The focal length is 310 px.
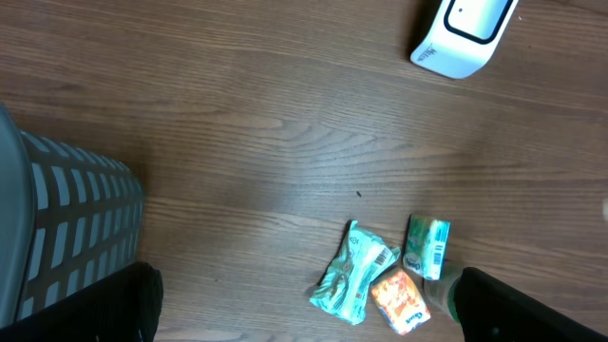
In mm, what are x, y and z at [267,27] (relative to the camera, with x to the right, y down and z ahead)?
(-51, -193, 411)

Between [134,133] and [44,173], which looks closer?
[44,173]

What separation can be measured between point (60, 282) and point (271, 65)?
0.325 m

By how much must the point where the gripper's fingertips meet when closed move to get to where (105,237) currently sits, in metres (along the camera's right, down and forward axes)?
(-0.163, 0.020, 0.156)

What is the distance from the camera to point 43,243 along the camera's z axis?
163 mm

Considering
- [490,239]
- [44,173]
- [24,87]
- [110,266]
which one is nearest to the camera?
[44,173]

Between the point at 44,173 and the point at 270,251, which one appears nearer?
the point at 44,173

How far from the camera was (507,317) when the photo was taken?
0.237ft

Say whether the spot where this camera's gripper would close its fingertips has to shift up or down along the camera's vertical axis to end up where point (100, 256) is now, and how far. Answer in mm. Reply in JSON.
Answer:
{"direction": "down", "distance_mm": 34}

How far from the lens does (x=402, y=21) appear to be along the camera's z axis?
1.431 feet

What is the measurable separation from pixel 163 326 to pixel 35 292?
26.9 cm

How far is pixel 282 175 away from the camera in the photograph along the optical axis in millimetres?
411

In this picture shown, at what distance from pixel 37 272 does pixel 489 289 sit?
20.6 cm

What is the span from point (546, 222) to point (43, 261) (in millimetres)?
591

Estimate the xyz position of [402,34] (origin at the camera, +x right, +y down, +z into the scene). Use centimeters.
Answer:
(13.8, -19.5, 43.6)

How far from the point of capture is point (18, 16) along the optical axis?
14.62 inches

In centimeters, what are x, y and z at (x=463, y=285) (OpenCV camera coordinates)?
(4.7, 3.4, 9.2)

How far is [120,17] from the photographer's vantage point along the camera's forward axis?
0.387m

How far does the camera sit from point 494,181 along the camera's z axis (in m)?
0.453

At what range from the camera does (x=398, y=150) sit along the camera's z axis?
1.422 feet

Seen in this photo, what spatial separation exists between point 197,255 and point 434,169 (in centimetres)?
34.5

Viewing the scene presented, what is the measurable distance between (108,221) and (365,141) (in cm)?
31.2

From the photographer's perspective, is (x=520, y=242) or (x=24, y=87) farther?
(x=520, y=242)

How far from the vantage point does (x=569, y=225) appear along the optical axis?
18.50 inches

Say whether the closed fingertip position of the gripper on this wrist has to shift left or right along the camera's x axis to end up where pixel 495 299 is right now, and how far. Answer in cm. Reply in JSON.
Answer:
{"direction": "right", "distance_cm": 4.9}

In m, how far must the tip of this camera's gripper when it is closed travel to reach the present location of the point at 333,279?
0.325

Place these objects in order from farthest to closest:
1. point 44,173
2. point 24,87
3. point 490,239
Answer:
1. point 490,239
2. point 24,87
3. point 44,173
